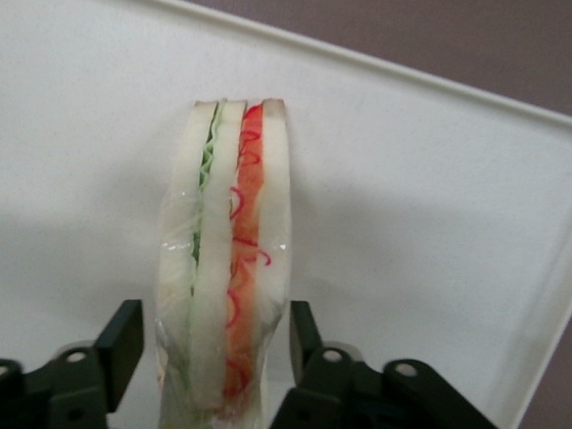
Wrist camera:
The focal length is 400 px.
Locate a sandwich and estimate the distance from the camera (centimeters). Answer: column 225, row 266, 14.1 centimetres
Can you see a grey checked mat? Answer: No
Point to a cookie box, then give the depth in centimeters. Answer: No cookie box visible
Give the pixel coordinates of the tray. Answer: column 41, row 92
